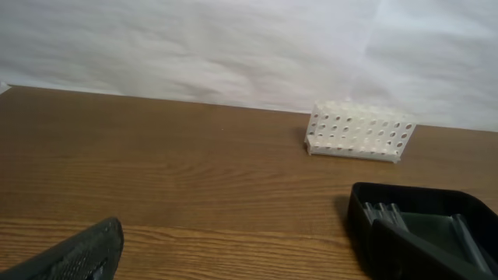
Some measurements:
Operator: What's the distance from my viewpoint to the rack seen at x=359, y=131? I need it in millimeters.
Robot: 461 millimeters from the camera.
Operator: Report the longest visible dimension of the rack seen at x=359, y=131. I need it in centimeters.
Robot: Roughly 19.1 centimeters.
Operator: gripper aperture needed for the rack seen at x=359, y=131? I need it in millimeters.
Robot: I'd put it at 100 millimeters.
